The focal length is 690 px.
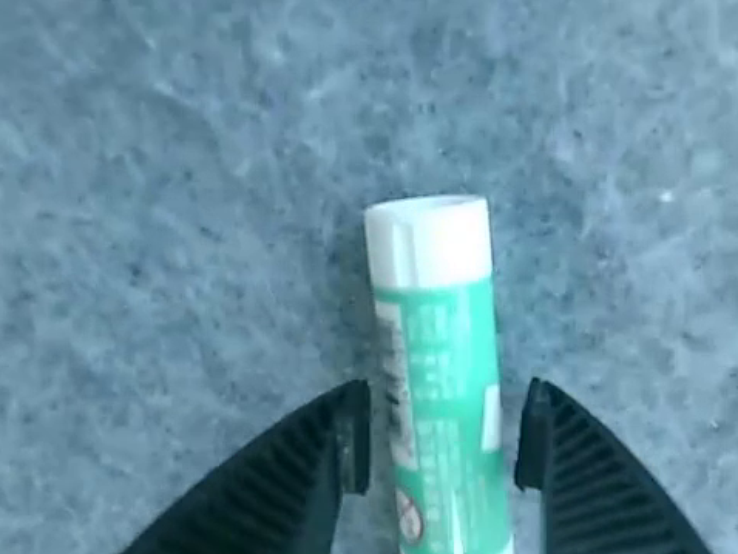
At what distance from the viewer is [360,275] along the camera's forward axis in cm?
12.3

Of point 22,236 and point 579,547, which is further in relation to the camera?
point 22,236

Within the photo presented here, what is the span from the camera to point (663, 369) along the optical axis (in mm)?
123

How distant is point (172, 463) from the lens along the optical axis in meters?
0.134

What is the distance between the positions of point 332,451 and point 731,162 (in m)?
0.081

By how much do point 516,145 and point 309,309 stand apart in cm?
4.6

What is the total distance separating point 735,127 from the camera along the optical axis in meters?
0.113

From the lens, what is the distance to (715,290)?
11.9cm

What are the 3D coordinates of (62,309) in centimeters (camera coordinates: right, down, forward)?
(-5.4, 0.6, 12.9)

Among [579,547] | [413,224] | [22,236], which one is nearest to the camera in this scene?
[579,547]

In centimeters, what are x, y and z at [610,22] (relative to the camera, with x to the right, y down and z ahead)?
(3.9, -4.2, 11.1)

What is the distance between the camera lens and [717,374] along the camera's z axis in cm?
12.2

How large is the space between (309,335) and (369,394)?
1.5 cm

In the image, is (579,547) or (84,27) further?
(84,27)

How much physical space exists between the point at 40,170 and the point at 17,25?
24 mm

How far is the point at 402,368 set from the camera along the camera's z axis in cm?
11.4

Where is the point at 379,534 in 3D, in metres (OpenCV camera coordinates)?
(0.002, 0.049, 0.135)

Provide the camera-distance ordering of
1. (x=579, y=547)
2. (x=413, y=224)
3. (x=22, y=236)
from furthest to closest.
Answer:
(x=22, y=236)
(x=413, y=224)
(x=579, y=547)

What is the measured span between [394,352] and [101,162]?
60mm

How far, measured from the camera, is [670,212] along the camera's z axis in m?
0.116

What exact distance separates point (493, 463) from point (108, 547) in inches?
3.07

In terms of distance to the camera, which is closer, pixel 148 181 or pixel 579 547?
pixel 579 547

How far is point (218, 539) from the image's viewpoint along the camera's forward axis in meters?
0.089
